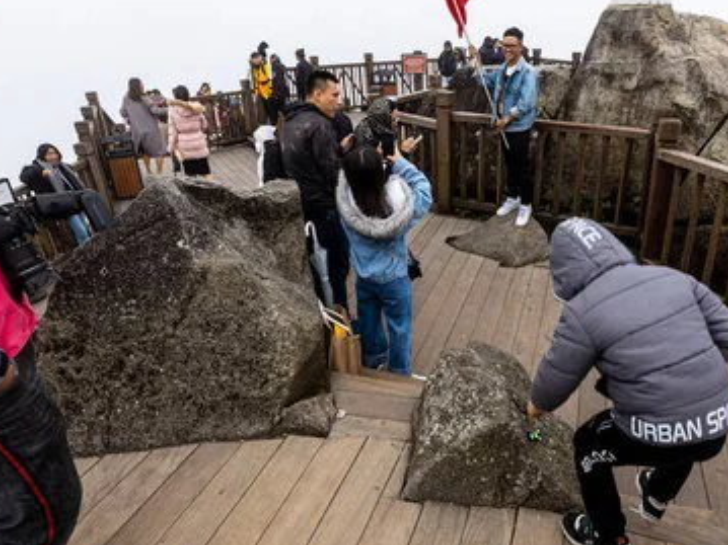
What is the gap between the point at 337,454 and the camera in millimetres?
2648

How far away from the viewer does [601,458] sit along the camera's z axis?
183 centimetres

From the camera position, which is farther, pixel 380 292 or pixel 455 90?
pixel 455 90

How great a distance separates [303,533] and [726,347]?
1.77m

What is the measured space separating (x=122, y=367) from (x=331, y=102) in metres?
2.23

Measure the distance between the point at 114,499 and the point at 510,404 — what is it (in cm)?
175

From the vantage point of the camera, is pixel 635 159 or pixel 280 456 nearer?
pixel 280 456

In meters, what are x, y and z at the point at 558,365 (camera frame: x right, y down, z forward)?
(0.65, 0.31, 1.72)

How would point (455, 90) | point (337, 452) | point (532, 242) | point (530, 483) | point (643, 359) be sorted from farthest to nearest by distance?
1. point (455, 90)
2. point (532, 242)
3. point (337, 452)
4. point (530, 483)
5. point (643, 359)

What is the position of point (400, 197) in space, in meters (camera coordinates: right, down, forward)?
(0.23, -0.45, 3.15)

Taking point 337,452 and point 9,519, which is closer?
point 9,519

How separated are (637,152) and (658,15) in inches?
65.6

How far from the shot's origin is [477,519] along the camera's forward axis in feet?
7.30

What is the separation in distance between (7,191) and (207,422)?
1.34 metres

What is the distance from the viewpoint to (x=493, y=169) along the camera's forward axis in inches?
248

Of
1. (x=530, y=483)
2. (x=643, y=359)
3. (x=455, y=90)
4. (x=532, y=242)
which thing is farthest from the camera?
(x=455, y=90)

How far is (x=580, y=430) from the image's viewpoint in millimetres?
1924

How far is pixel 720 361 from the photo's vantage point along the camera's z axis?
1626mm

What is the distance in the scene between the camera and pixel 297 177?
4147mm

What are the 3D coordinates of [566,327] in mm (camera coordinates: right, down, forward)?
(662, 176, 1668)

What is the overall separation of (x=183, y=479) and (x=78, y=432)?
1.94ft

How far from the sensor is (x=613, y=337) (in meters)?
1.60

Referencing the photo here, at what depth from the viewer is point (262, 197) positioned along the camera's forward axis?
11.4 feet
